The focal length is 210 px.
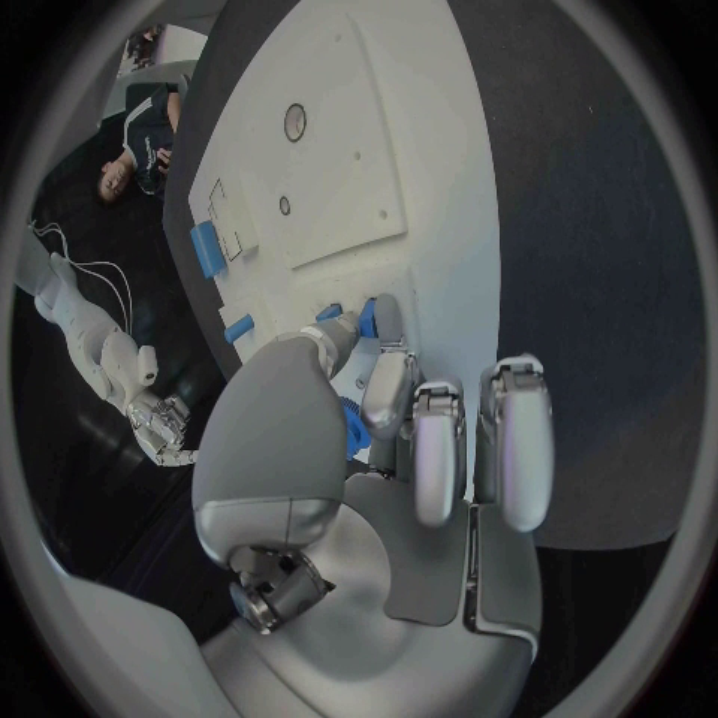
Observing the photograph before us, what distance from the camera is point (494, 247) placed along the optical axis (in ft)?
0.265

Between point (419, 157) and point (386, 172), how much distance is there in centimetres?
1.8

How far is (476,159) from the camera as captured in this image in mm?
65

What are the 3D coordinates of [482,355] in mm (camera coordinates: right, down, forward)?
(72, -3, 111)

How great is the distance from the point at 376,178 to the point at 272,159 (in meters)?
0.089

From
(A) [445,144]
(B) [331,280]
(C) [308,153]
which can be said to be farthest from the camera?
(B) [331,280]

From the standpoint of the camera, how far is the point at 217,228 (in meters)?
0.189

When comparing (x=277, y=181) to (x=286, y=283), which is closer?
(x=277, y=181)

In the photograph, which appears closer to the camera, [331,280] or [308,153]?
[308,153]

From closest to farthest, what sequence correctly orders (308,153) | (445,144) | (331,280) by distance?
(445,144)
(308,153)
(331,280)

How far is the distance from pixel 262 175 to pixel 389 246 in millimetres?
119

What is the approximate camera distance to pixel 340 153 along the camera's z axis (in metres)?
0.093

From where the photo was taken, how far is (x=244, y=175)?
0.455 feet

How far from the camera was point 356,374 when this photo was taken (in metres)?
0.189

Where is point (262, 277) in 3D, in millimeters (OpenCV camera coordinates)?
(-109, -73, 201)

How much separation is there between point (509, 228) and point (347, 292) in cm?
10.6

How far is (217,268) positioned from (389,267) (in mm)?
241

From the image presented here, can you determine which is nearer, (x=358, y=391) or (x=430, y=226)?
(x=430, y=226)

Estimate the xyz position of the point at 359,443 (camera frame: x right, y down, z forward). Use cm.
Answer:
(-0.3, 7.3, 21.9)

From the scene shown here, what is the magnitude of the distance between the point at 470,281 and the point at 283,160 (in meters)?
0.140

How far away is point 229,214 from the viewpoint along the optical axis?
157 millimetres

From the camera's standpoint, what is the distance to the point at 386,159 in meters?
0.084

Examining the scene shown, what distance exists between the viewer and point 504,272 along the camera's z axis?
8.4cm
